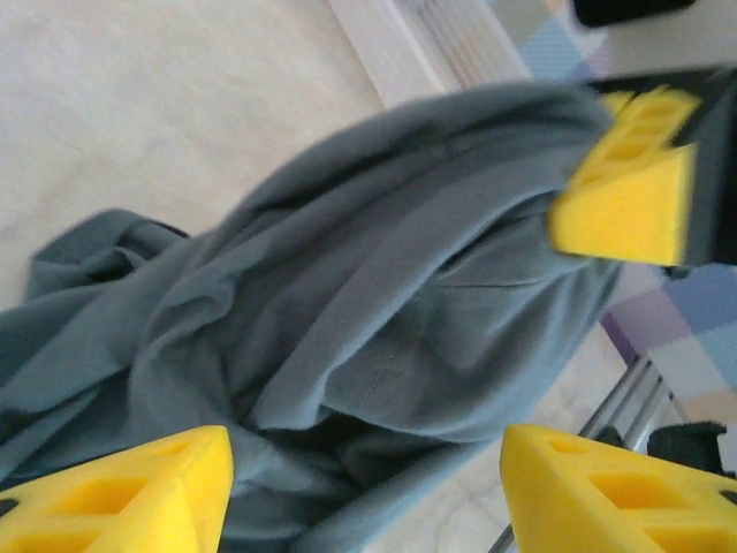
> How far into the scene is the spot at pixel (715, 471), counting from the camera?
38.4 centimeters
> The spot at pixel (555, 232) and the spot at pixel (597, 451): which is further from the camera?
the spot at pixel (555, 232)
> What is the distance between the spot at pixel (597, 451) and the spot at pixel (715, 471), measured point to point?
42.8 centimeters
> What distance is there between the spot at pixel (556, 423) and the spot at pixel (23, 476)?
49.2 centimeters
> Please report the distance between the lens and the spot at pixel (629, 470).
7.0 centimeters
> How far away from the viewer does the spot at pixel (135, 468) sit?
7.2 centimeters
